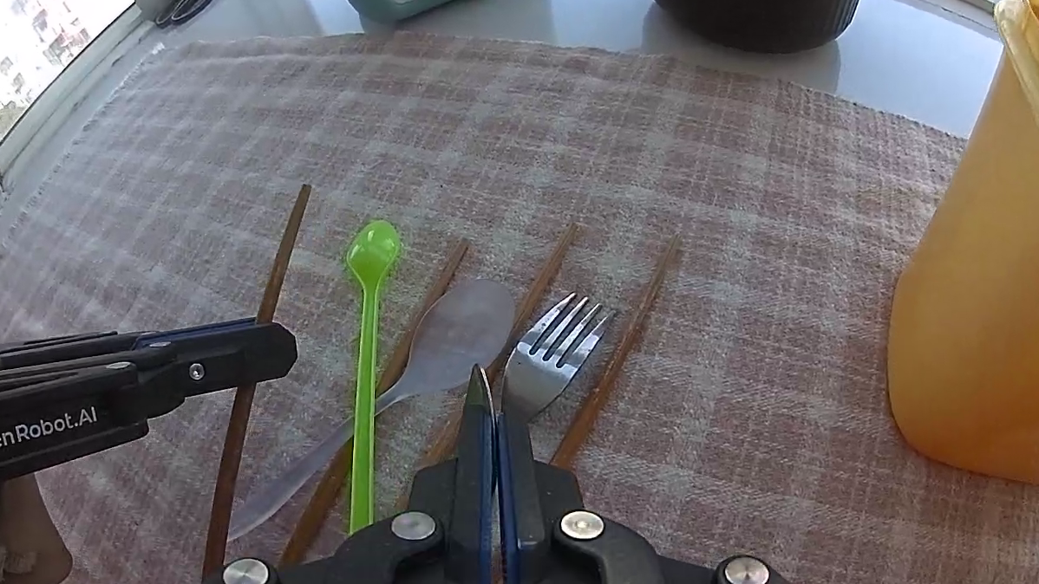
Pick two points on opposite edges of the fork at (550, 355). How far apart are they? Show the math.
True span ≈ 2.5 cm
Edge pixels: (523, 335), (576, 374)
Apparent span = √((576 - 523)² + (374 - 335)²) = 66 px
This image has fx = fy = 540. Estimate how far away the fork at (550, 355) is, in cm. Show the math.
Distance from the camera = focal length · true span / apparent span = 540 · 2.5 / 66 = 20.5 cm
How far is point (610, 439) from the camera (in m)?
0.182
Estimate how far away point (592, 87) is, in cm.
28.0
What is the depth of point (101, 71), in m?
0.504
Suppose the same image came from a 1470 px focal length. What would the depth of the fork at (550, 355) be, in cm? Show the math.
Distance from the camera = focal length · true span / apparent span = 1470 · 2.5 / 66 = 55.7 cm
